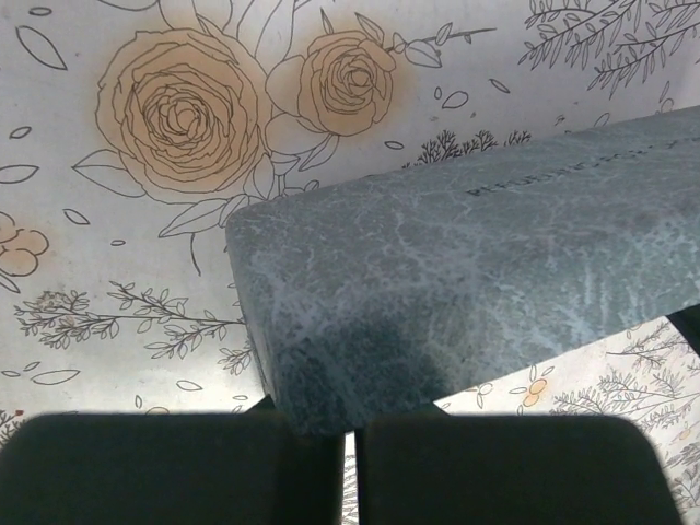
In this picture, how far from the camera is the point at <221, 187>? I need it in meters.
0.123
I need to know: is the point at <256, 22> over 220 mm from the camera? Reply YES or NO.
NO
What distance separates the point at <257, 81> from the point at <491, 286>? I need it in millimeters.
81
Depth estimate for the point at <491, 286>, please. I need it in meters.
0.063
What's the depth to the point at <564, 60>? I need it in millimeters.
142
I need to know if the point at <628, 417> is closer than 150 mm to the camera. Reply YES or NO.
NO
